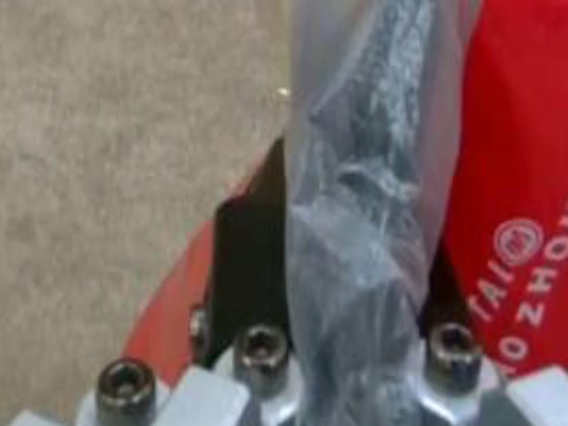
The spot at pixel (29, 231) has a depth from the camera of 56 cm.
In this photo, of the spot at pixel (72, 199) and the spot at pixel (428, 314), the more distant one is the spot at pixel (72, 199).
The z-distance from the camera to the spot at pixel (371, 397) is 9 cm.
The actual distance between the spot at pixel (414, 77) and the spot at pixel (428, 314) is close to 3 cm.
The 3D distance between the spot at pixel (72, 199) and the spot at pixel (371, 397) comes to 53 cm.
In this image, the depth of the spot at pixel (513, 13) is roughly 12 cm.
Looking through the camera, the spot at pixel (414, 77) is about 10 cm away.
The distance separating the spot at pixel (29, 231) and the spot at pixel (513, 13) is roughly 50 cm.
